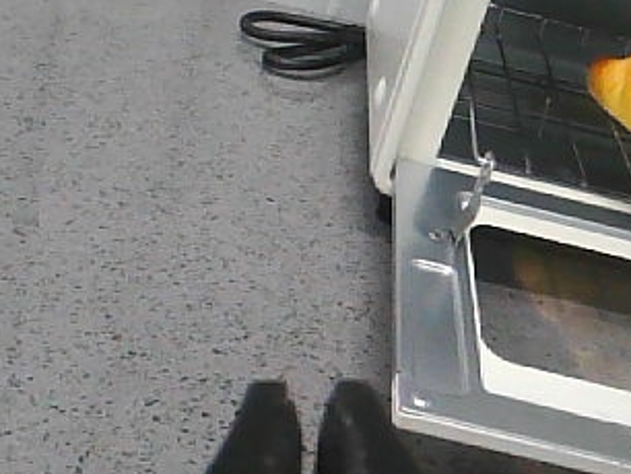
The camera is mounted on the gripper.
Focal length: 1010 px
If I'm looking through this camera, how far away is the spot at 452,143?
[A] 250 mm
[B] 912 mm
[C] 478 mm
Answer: C
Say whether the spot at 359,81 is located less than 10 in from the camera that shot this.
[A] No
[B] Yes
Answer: A
